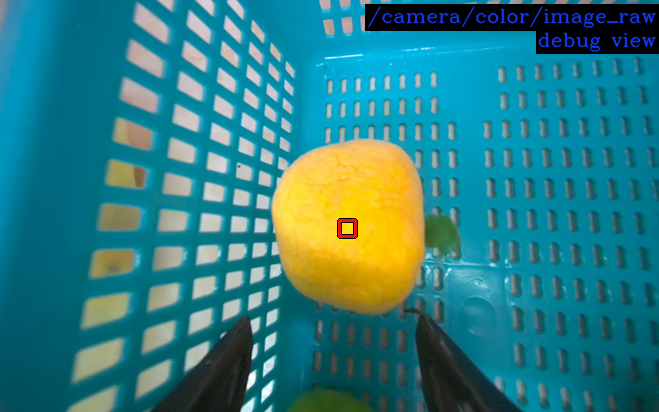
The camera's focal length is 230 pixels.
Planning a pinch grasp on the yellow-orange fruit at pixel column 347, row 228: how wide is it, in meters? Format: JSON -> {"answer_m": 0.050}
